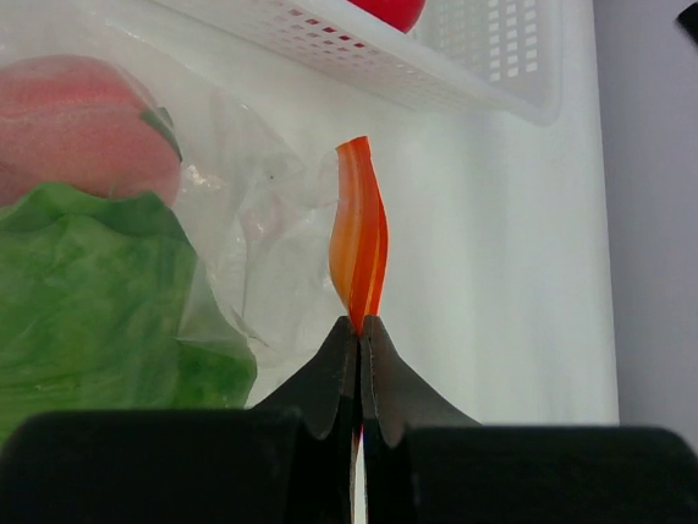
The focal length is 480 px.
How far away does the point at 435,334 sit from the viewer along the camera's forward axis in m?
0.394

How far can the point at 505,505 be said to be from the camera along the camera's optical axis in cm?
3.0

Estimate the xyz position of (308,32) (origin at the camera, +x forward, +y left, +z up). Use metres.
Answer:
(0.256, 0.021, 0.122)

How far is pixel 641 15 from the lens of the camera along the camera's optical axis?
680 mm

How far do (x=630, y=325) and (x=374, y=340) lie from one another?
68.7 cm

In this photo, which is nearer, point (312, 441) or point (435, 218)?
point (312, 441)

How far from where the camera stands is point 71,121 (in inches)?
7.61

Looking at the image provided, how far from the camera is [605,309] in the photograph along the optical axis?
0.641 meters

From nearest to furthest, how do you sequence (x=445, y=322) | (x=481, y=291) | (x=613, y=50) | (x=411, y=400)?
(x=411, y=400) < (x=445, y=322) < (x=481, y=291) < (x=613, y=50)

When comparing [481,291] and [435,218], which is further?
[481,291]

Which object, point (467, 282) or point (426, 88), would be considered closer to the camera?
point (426, 88)

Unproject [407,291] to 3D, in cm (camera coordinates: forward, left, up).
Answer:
(37.5, -4.6, -2.4)

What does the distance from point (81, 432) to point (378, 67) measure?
0.291 metres

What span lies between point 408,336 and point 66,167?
0.852 feet

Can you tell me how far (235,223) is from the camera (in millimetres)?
279

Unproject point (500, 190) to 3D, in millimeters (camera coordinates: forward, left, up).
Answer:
(480, -153, 72)

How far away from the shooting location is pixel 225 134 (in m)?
0.280

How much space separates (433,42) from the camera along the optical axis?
1.334ft

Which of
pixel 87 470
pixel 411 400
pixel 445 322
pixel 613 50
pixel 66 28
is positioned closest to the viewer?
pixel 87 470

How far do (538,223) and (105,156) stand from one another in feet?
1.489

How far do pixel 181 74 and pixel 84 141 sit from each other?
0.092 meters

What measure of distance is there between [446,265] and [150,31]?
27.6cm

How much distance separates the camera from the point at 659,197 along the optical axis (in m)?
0.655
